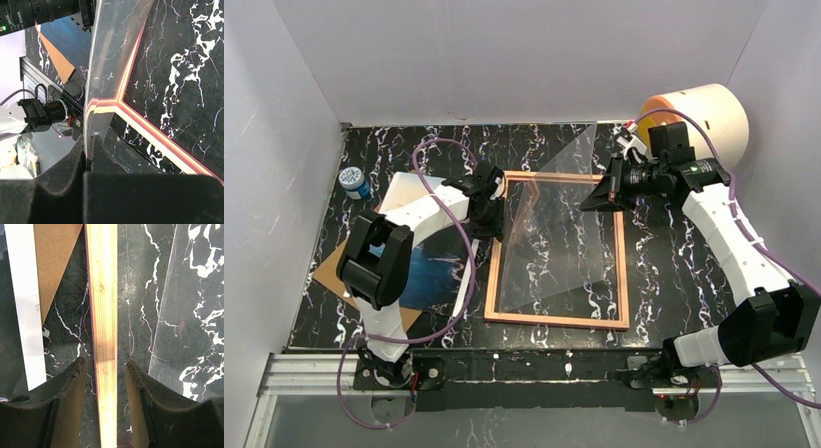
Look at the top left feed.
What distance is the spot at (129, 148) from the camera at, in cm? 50.7 cm
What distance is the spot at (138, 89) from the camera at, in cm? 44.4 cm
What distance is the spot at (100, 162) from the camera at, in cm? 9.5 cm
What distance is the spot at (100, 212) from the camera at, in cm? 3.1 cm
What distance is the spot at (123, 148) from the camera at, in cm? 52.2 cm
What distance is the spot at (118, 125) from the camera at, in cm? 51.4 cm
